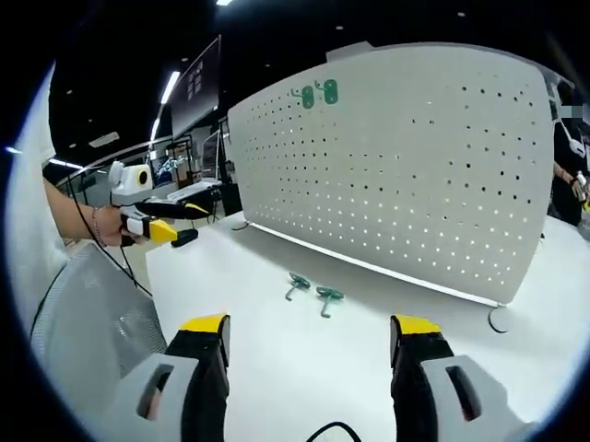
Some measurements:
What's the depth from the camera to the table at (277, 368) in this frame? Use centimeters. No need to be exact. Approximately 19 centimeters.
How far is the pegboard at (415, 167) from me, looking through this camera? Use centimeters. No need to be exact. Approximately 23 centimeters.
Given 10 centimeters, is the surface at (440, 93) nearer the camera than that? Nope.
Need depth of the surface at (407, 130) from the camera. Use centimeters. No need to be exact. Approximately 21 centimeters.
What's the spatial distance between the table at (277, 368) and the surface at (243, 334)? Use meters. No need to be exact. Approximately 0.07 meters.
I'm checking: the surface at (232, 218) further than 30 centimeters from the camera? Yep.
